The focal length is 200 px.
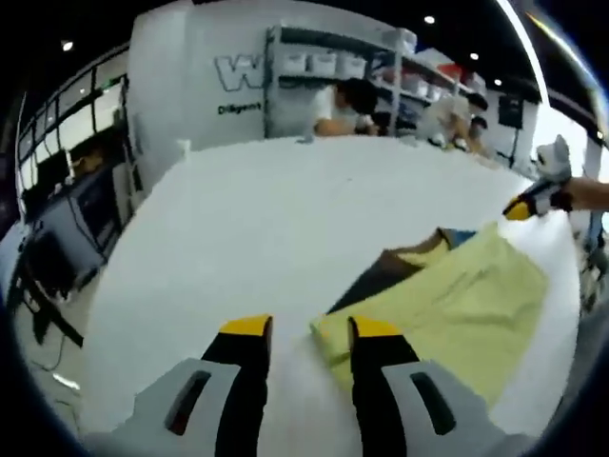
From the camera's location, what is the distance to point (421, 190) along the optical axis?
0.440 metres

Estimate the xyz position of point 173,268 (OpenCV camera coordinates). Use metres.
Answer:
(-0.164, 0.049, 0.202)

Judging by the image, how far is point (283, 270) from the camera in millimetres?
219

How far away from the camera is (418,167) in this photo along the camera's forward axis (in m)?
0.626

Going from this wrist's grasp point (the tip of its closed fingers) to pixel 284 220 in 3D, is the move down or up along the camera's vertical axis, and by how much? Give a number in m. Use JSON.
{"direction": "up", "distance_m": 0.063}

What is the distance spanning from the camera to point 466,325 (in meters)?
0.139

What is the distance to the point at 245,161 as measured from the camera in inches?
19.99

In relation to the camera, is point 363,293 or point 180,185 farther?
point 180,185

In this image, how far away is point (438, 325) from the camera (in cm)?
14.3

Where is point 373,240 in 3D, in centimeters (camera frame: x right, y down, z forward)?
(8.9, 1.6, 27.1)

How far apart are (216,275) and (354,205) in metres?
0.250

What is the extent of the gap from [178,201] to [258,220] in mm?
183

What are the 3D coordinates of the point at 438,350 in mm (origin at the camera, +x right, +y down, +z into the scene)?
(111, 104, 123)

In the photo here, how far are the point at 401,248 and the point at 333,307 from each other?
13.4cm

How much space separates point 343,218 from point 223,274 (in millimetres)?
192

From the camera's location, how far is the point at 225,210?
307mm

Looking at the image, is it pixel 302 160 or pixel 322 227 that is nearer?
pixel 322 227

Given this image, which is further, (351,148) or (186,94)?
(186,94)

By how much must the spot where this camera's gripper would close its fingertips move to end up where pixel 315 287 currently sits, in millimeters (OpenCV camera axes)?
(9, 10, 80)

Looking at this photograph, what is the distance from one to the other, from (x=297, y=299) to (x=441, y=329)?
0.472ft

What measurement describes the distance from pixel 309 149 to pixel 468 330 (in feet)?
2.079

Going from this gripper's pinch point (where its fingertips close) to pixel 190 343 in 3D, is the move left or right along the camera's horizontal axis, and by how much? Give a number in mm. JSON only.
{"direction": "left", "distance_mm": 103}

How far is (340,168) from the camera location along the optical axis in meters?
0.502

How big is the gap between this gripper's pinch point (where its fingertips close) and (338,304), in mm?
70

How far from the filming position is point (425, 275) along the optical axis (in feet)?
0.618

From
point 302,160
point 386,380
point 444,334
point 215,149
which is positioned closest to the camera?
point 386,380

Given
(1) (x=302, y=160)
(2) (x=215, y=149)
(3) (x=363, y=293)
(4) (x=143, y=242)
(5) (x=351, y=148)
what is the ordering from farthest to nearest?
1. (5) (x=351, y=148)
2. (2) (x=215, y=149)
3. (1) (x=302, y=160)
4. (4) (x=143, y=242)
5. (3) (x=363, y=293)
